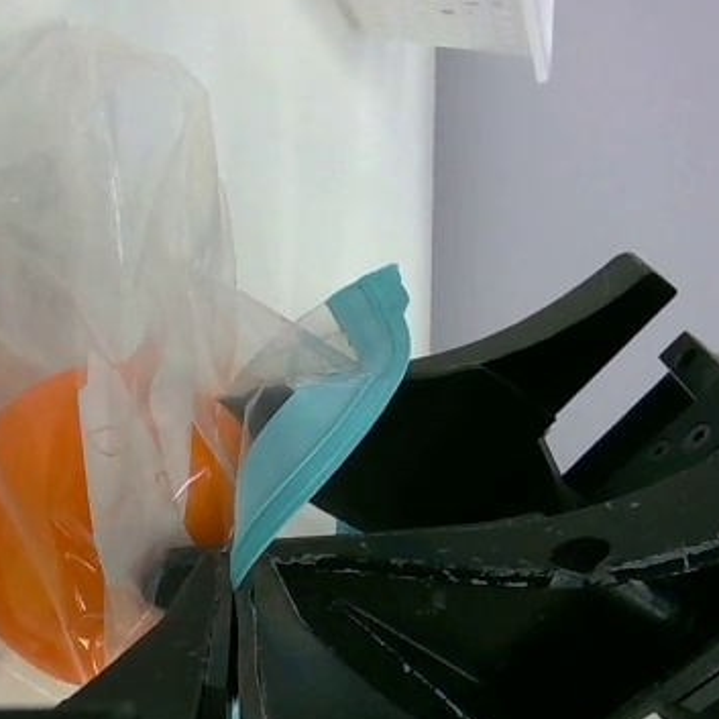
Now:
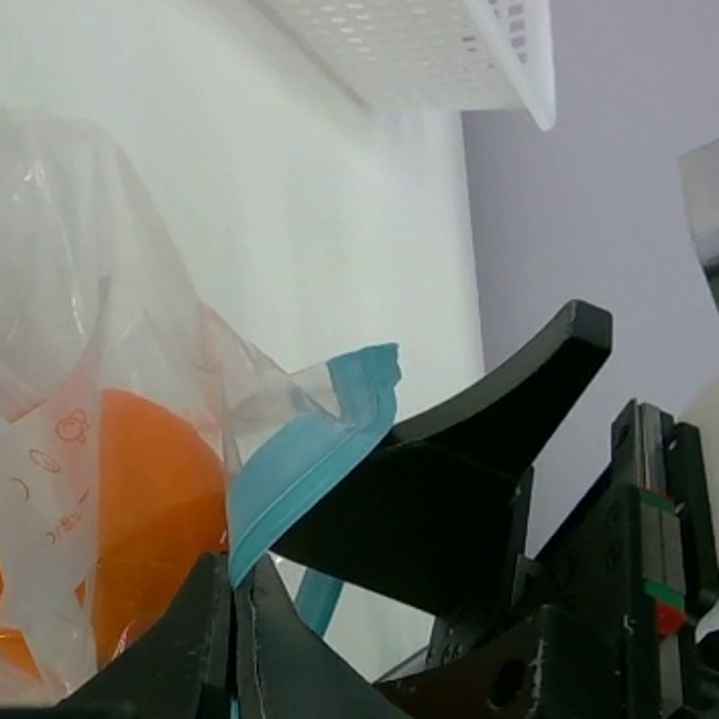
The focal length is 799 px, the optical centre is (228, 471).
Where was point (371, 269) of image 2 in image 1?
[352, 204]
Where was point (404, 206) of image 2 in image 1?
[383, 141]
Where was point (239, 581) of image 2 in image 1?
on the gripper
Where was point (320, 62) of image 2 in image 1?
out of view
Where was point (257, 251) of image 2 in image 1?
[257, 170]
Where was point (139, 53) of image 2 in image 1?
out of view
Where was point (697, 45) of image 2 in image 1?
[674, 10]
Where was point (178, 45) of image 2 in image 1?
out of view
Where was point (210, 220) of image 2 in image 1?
[217, 130]
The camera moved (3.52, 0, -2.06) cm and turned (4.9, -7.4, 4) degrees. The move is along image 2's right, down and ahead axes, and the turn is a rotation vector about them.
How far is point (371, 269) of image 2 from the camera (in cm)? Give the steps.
In image 1: (352, 204)
Lens distortion: small
With the camera's turn undone = (352, 204) rotated by (-4.9, 7.4, -4) degrees = (439, 260)
Shift in x = 439 - 371 = 68 px
Pixels from centre = 439 - 228 = 211 px
Depth = (focal length × move right - pixels from centre × move ahead) / shift = (799 × 3.52 - 211 × (-2.06)) / 68 = (2812.48 - (-434.66)) / 68 = 3247.14 / 68 = 47.8 cm
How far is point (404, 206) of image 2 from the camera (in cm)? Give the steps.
In image 1: (383, 141)
Lens distortion: small
With the camera's turn undone = (383, 141) rotated by (-4.9, 7.4, -4) degrees = (465, 196)
Shift in x = 465 - 404 = 61 px
Pixels from centre = 465 - 228 = 237 px
Depth = (focal length × move right - pixels from centre × move ahead) / shift = (799 × 3.52 - 237 × (-2.06)) / 61 = (2812.48 - (-488.22)) / 61 = 3300.7 / 61 = 54.1 cm
